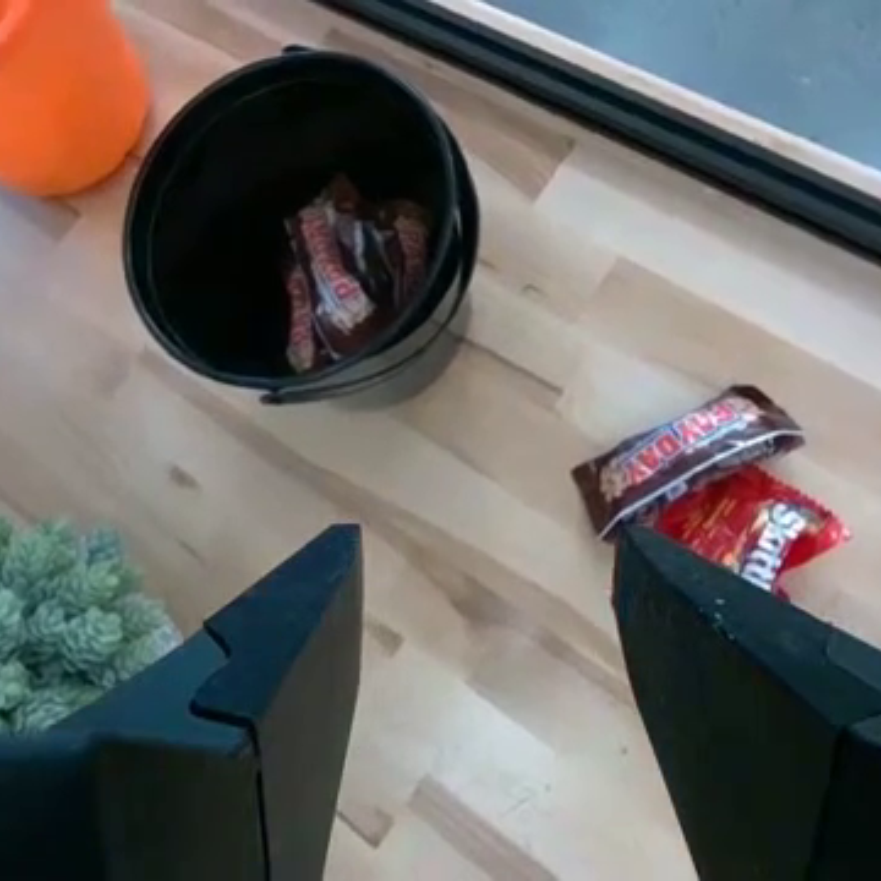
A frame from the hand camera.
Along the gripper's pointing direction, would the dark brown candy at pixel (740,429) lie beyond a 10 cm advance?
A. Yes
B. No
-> A
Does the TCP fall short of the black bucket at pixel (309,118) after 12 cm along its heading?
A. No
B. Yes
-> B
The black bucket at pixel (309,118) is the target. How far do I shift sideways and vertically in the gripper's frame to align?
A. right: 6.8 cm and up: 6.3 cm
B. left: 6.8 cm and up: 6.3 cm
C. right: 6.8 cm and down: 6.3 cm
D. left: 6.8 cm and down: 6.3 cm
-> B
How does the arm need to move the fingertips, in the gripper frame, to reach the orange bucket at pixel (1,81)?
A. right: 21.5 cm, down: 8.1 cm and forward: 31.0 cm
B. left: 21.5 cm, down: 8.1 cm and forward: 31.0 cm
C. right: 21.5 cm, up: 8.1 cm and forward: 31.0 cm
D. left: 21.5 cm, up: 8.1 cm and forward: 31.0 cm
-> D
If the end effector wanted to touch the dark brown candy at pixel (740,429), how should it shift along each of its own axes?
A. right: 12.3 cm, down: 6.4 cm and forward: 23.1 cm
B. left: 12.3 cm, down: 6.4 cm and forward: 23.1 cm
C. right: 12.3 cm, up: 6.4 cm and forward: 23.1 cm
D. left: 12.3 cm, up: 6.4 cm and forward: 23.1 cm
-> A
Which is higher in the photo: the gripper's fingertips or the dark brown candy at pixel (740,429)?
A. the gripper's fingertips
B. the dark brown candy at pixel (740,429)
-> B
